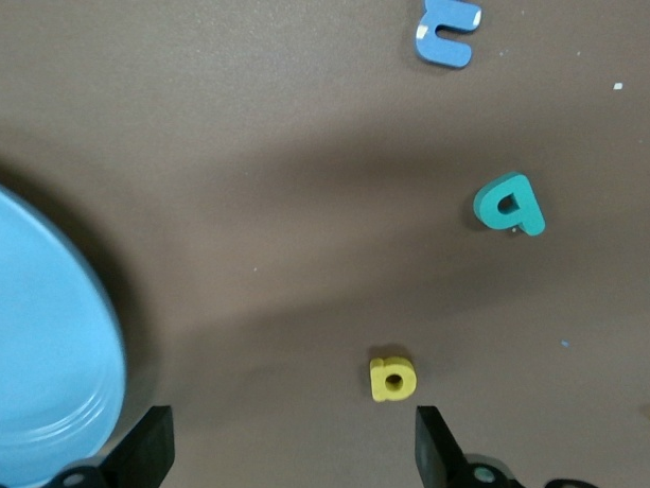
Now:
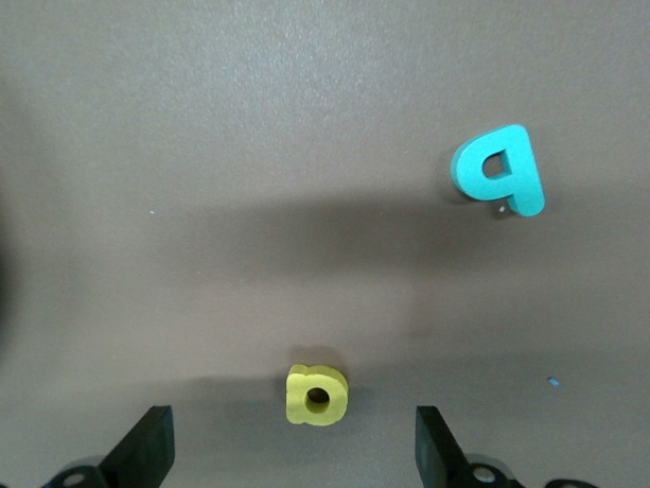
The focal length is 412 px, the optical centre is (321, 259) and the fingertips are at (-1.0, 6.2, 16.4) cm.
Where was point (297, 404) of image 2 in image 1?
[380, 387]
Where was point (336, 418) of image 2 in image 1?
[409, 392]
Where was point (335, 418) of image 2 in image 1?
[409, 392]
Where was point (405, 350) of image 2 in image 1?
[453, 337]
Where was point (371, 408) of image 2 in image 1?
[433, 381]
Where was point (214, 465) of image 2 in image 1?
[321, 437]
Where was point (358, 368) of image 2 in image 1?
[421, 354]
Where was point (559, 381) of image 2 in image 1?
[569, 342]
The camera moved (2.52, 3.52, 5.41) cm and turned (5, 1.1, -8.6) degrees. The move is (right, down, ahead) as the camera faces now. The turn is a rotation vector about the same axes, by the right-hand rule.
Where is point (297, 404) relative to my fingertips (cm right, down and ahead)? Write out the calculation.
Match in image 1: (380, 387)
Lens distortion: small
Without the rotation = (380, 387) rotated by (-5, -1.1, 8.6) degrees = (351, 434)
Disparity in x = 351 − 297 = 54 px
Pixels from centre = 351 − 321 = 30 px
Depth = (focal length × move right − pixels from centre × move ahead) / disparity = (412 × 2.52 − 30 × 5.41) / 54 = (1038.24 − 162.3) / 54 = 875.94 / 54 = 16.2 cm
Right of the camera = (x − centre x) × depth / focal length = (297 − 321) × 16.2 / 412 = -0.9 cm
Down from the camera = (y − centre y) × depth / focal length = (404 − 259) × 16.2 / 412 = 5.7 cm
Offset = (right, down, depth) − fingertips = (-0.9, 5.7, 16.2) − (-1.0, 6.2, 16.4) = (0.1, -0.5, -0.2) cm
Would closing now pinch that exact spot? yes
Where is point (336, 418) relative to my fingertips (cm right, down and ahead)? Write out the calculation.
Match in image 1: (409, 392)
Lens distortion: small
Without the rotation = (409, 392) rotated by (-5, -1.1, 8.6) degrees = (379, 444)
Disparity in x = 379 − 336 = 43 px
Pixels from centre = 379 − 321 = 58 px
Depth = (focal length × move right − pixels from centre × move ahead) / disparity = (412 × 2.52 − 58 × 5.41) / 43 = (1038.24 − 313.78) / 43 = 724.46 / 43 = 16.8 cm
Right of the camera = (x − centre x) × depth / focal length = (336 − 321) × 16.8 / 412 = 0.6 cm
Down from the camera = (y − centre y) × depth / focal length = (418 − 259) × 16.8 / 412 = 6.5 cm
Offset = (right, down, depth) − fingertips = (0.6, 6.5, 16.8) − (-1.0, 6.2, 16.4) = (1.6, 0.3, 0.4) cm
Would closing now pinch that exact spot? yes
